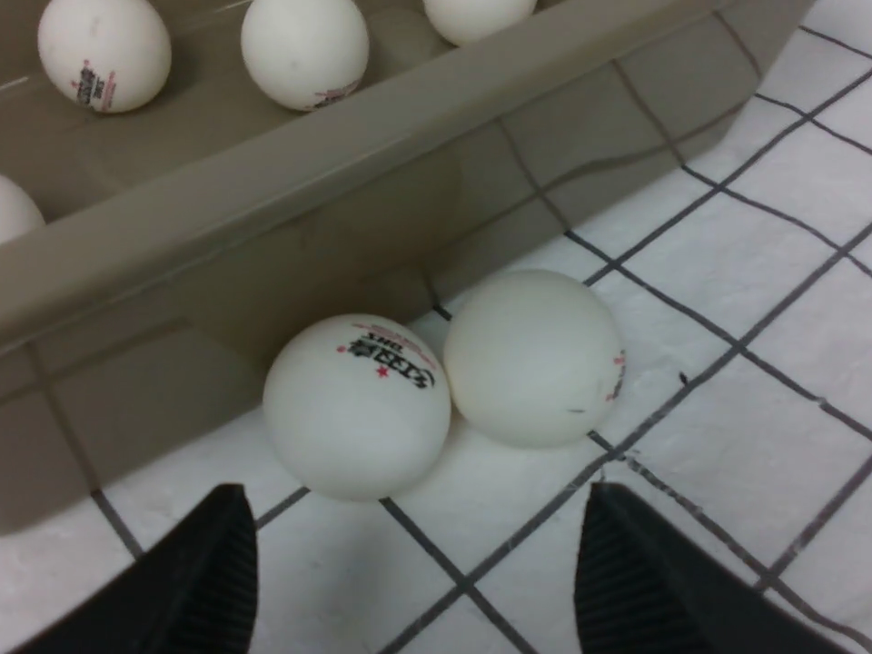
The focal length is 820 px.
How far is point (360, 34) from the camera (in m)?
0.257
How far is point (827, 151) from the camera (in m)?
0.263
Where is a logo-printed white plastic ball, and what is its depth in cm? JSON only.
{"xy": [103, 37], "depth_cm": 25.1}
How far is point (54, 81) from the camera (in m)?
0.263
